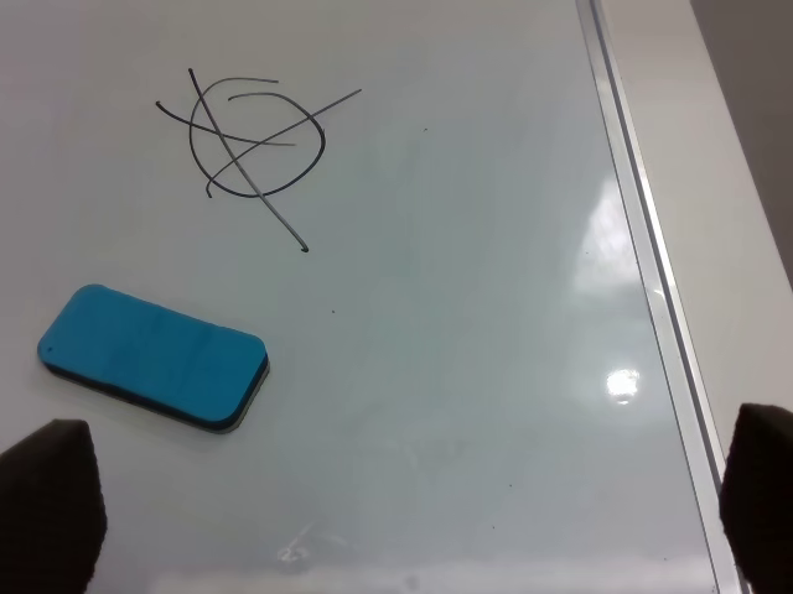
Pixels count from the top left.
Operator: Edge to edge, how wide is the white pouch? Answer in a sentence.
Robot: I can't answer that: there isn't a white pouch in the photo.
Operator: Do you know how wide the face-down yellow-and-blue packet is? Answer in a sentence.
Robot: I'd need a view that shows the face-down yellow-and-blue packet, and this one doesn't.
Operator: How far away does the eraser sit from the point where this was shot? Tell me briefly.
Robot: Close to 37.8 cm.
